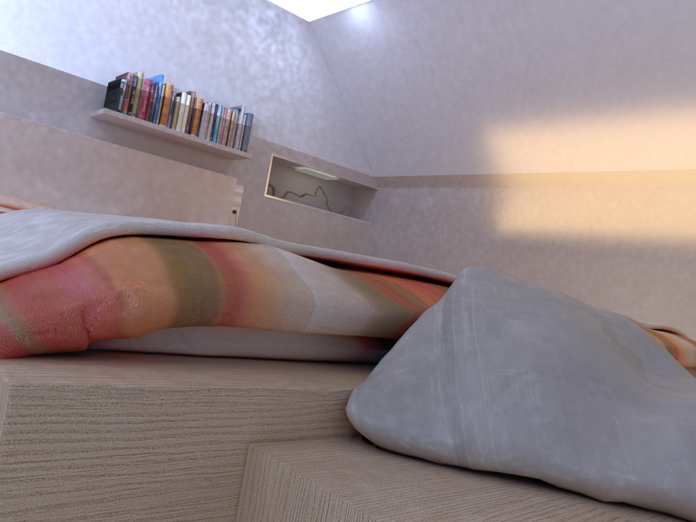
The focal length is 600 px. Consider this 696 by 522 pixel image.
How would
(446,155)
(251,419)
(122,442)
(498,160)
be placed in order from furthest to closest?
(446,155) > (498,160) > (251,419) > (122,442)

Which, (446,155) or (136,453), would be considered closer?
(136,453)

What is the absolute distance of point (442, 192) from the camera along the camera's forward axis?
168 inches

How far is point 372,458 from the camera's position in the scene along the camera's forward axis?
59cm

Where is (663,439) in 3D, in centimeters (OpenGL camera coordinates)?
(30, -17, -58)

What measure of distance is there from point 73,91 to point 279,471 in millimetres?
3271

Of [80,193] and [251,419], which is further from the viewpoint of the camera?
[80,193]

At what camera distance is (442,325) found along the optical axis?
28.9 inches

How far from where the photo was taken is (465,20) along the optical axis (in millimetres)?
3368

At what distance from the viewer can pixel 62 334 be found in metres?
0.53

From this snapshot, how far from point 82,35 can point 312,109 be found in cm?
158

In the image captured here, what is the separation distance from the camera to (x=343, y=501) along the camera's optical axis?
0.47 metres

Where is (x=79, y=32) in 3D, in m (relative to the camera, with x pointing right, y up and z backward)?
(-1.45, 1.23, -3.26)

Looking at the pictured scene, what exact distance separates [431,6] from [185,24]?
1.47 meters

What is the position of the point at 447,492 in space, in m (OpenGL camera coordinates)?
(0.09, -0.20, -0.53)

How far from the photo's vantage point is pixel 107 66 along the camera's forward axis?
336 centimetres

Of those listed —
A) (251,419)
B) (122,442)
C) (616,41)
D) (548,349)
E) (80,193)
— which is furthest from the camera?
(80,193)

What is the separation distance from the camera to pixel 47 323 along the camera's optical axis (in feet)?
1.73

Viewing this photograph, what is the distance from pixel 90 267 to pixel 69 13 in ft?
10.5

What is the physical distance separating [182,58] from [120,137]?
63cm

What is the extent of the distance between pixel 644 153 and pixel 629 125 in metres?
0.17

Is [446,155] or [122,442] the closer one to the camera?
[122,442]

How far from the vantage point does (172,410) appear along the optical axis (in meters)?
0.52
